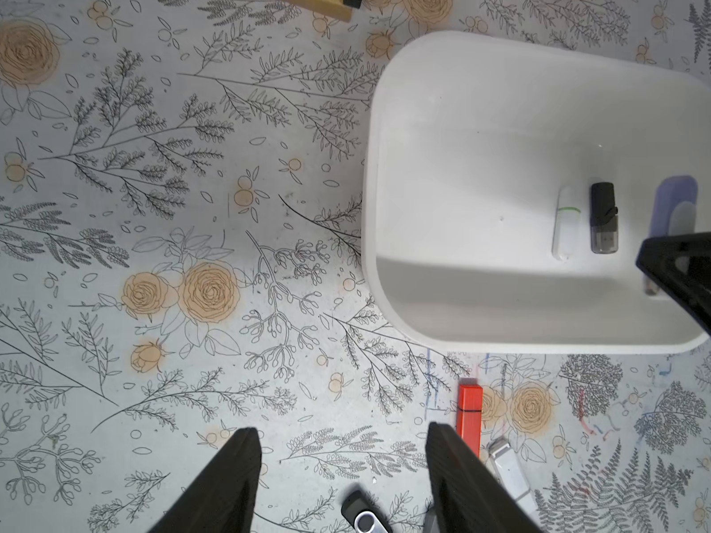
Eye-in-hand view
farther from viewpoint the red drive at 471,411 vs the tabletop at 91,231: the red drive
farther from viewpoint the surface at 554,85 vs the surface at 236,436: the surface at 554,85
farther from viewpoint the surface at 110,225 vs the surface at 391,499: the surface at 391,499
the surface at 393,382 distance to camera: 22.8 centimeters
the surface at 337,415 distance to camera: 21.8 centimeters
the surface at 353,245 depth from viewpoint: 22.0 centimeters
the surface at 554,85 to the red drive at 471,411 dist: 22.0 centimeters
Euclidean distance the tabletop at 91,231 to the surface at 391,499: 27.6 centimeters
